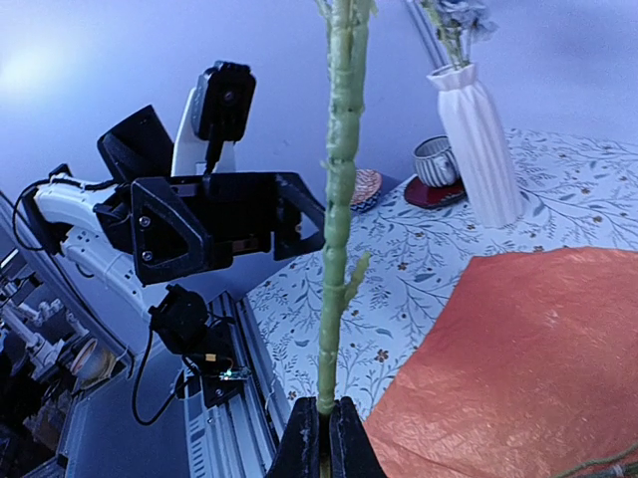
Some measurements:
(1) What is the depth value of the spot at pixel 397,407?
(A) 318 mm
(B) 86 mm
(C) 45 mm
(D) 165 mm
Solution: A
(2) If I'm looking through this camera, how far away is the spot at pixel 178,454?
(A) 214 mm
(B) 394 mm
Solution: B
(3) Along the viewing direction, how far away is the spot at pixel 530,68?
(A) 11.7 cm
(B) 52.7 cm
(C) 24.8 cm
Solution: B
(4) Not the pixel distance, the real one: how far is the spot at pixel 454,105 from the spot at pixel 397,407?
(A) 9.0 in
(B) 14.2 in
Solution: B
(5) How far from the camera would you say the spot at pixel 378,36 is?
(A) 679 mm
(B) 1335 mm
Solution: A
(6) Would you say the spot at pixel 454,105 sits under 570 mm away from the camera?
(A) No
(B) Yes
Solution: B
